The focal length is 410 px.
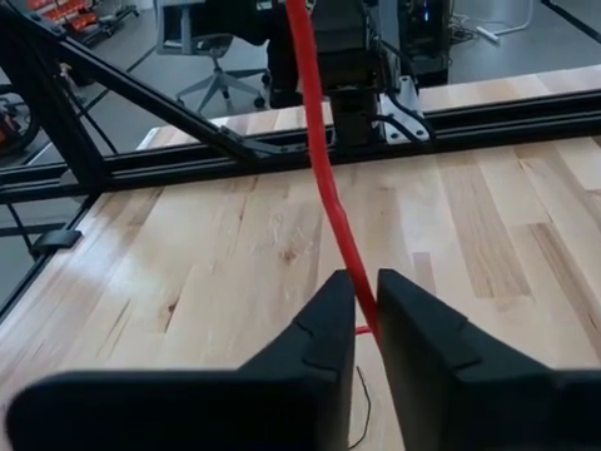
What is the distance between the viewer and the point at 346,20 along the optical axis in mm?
396

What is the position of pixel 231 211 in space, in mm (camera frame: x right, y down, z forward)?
(-80, -17, 478)

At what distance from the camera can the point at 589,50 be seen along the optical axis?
7.625 feet

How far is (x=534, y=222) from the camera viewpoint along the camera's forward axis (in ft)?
1.19

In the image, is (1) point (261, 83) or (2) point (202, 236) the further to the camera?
(1) point (261, 83)

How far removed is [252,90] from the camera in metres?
2.70

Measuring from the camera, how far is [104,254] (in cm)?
46.4

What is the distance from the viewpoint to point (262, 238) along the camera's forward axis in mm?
429

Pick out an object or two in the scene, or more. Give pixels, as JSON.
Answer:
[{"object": "thin red cord", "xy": [324, 169]}]

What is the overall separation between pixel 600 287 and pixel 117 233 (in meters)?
0.49

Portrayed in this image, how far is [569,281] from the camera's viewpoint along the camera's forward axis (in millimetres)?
309

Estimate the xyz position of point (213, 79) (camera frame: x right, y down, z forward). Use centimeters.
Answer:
(-59.7, -100.7, 281.9)

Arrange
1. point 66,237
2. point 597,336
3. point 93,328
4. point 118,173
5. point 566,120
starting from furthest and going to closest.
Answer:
point 118,173
point 66,237
point 566,120
point 93,328
point 597,336

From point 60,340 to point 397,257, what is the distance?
12.49 inches

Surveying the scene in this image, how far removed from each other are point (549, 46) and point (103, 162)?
2.87m

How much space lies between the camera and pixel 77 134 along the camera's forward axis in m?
0.52

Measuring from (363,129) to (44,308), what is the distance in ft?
1.28
